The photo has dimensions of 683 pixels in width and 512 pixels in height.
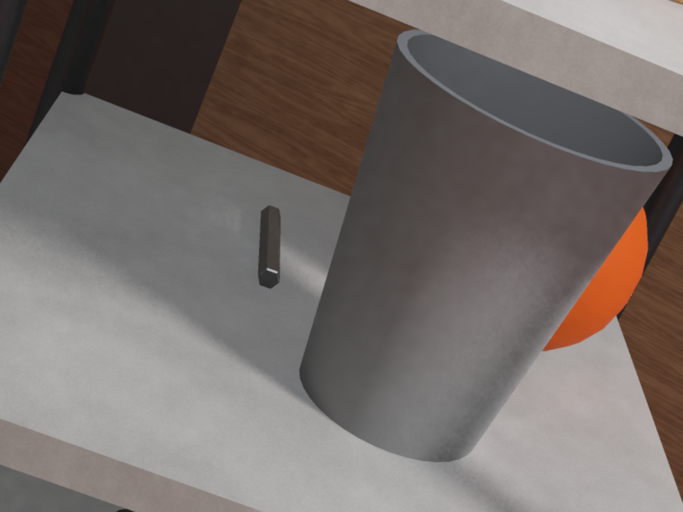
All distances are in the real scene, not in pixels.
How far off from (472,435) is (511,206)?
3.18 inches

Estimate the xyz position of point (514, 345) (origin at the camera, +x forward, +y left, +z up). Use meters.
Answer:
(0.401, -0.048, -0.025)

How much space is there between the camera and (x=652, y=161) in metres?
0.408

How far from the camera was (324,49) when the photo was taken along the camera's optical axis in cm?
307.3

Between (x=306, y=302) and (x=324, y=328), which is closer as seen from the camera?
(x=324, y=328)

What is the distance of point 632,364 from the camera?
0.546 metres

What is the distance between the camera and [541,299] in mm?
393

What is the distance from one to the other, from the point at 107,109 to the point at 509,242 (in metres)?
0.236

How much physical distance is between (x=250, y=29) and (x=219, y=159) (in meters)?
2.600

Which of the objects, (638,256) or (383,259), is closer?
(383,259)

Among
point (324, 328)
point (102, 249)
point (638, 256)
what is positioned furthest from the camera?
point (638, 256)

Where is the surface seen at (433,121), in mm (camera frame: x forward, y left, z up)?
(376, -24, 35)

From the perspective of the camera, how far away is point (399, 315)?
0.396 metres

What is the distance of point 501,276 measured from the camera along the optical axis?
385 mm

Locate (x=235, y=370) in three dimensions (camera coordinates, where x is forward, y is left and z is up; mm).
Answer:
(422, 31, -33)

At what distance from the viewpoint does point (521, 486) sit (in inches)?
16.85

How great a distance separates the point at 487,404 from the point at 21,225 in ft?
0.505

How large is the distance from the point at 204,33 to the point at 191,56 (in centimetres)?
4.9

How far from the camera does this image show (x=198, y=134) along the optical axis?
10.587 ft

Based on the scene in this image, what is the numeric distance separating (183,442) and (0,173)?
3.166 metres

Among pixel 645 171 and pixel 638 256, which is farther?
pixel 638 256

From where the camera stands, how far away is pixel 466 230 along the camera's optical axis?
14.94 inches

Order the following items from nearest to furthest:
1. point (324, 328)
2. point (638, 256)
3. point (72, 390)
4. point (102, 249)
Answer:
point (72, 390), point (324, 328), point (102, 249), point (638, 256)
